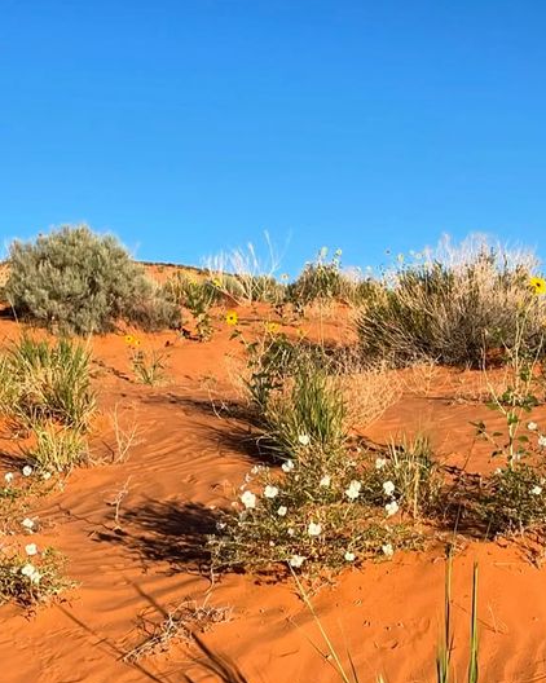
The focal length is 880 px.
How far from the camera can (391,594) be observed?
4395 millimetres

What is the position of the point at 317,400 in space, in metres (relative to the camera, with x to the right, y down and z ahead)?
(0.33, 0.44, 6.50)

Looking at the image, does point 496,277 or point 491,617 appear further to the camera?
point 496,277

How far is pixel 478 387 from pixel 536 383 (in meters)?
0.60

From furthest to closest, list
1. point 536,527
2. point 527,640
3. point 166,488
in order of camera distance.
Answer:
point 166,488
point 536,527
point 527,640

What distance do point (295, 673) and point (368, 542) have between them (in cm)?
94

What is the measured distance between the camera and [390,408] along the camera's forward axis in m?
8.25

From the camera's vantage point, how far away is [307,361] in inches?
312

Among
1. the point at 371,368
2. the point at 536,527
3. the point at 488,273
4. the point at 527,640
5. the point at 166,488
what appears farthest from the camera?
the point at 488,273

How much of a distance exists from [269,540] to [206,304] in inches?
436

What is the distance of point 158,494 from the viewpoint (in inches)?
249

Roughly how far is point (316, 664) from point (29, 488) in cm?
340

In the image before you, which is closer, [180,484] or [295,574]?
[295,574]

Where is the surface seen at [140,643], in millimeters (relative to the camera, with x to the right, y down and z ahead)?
(-650, 1472, 4221)

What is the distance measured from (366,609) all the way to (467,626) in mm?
520

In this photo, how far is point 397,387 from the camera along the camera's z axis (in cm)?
882

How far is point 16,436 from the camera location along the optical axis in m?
8.27

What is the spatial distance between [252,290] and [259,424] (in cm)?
862

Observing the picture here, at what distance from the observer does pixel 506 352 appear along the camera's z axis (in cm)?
1044

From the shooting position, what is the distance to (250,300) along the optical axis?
15.3 meters

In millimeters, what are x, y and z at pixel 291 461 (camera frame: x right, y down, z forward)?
(109, 693, 5058)

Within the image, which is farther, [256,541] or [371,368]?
[371,368]

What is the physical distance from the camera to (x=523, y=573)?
14.5 feet
